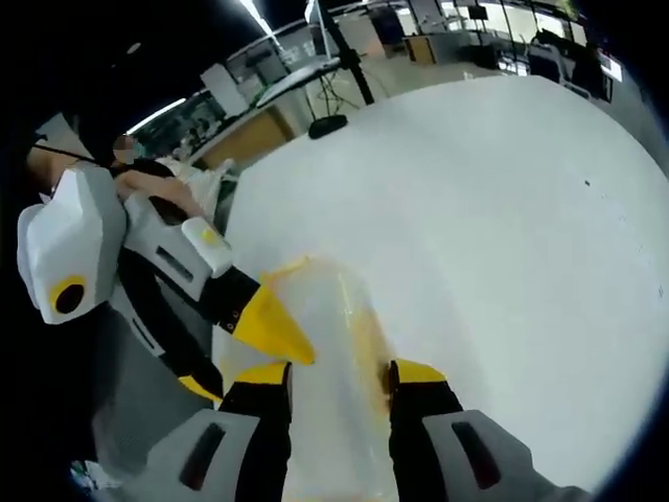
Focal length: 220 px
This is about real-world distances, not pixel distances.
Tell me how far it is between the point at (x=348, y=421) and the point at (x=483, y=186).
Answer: 297 millimeters
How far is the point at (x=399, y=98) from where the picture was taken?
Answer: 453 millimeters
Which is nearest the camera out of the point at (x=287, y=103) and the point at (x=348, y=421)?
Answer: the point at (x=348, y=421)
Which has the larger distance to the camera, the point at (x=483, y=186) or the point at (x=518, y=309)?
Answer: the point at (x=483, y=186)
